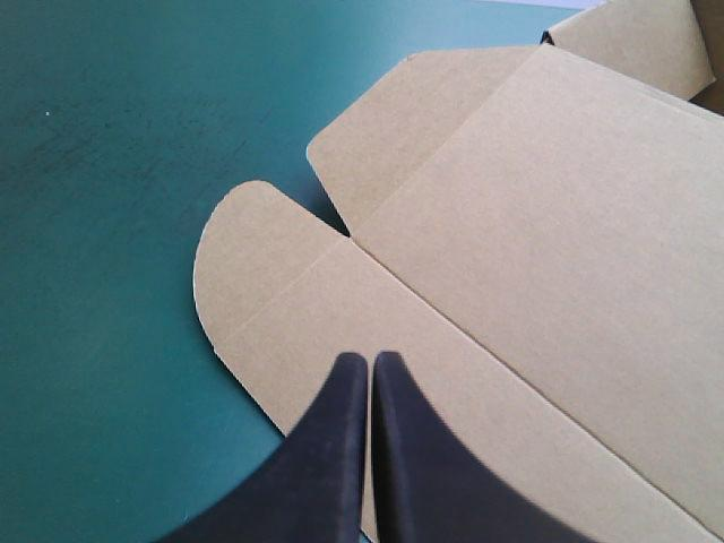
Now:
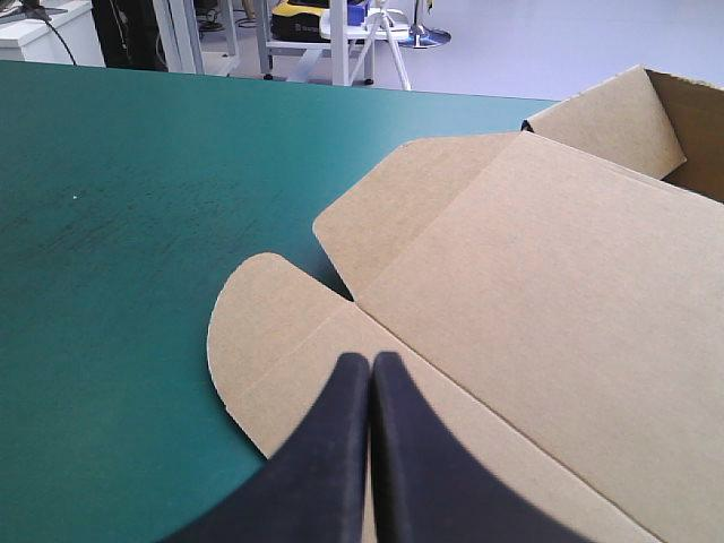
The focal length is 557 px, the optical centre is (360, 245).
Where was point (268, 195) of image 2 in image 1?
[258, 113]
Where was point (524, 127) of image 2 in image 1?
[544, 39]
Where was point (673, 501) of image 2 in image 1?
[686, 458]
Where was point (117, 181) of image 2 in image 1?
[93, 96]
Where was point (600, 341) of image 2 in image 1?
[617, 285]
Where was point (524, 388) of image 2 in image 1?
[532, 334]
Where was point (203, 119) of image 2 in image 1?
[186, 25]
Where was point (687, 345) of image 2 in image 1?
[712, 292]
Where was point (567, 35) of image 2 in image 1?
out of view
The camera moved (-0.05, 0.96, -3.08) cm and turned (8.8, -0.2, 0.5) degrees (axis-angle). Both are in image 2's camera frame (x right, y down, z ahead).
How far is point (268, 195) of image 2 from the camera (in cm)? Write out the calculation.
Match in image 1: (258, 113)
Lens distortion: small
With the camera's turn undone = (258, 113) rotated by (-8.8, 0.2, -0.5) degrees = (262, 202)
Parallax in y = 202 - 195 = 7 px, too small to triangulate
Depth by eye ≈ 53.3 cm
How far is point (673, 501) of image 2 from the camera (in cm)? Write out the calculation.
Match in image 1: (686, 458)
Lens distortion: small
With the camera's turn undone = (686, 458) rotated by (-8.8, 0.2, -0.5) degrees = (716, 560)
Parallax in y = 560 - 501 = 59 px
Pixels from centre = 560 - 245 = 315 px
Depth = (focal length · move down - pixels from centre · move ahead) / parallax = (557 · 0.96 - 315 · (-3.08)) / 59 = (534.72 - (-970.2)) / 59 = 1504.92 / 59 = 25.5 cm
